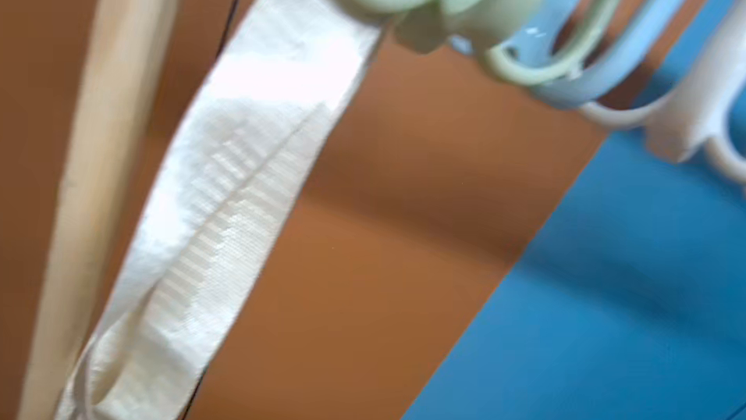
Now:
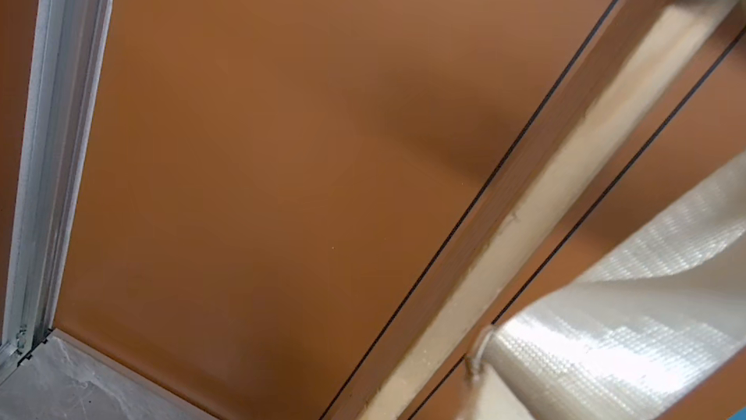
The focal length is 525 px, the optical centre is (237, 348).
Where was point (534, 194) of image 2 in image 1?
[75, 148]
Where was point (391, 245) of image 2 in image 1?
hidden
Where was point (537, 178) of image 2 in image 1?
[71, 127]
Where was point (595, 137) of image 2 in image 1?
[110, 67]
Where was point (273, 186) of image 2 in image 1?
out of view
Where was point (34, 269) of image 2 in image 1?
out of view
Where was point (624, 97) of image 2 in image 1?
[120, 13]
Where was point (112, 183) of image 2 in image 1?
out of view
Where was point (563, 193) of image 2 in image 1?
[104, 142]
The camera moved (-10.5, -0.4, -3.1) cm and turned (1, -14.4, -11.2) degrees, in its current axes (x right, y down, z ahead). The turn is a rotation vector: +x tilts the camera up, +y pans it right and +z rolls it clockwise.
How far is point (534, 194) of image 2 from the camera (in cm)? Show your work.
In image 1: (75, 148)
Lens distortion: small, but non-square pixels can throw off triangulation
Depth ~ 19.0 cm
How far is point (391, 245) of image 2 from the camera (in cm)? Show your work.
In image 1: hidden, so can't triangulate
Depth ~ 44.4 cm
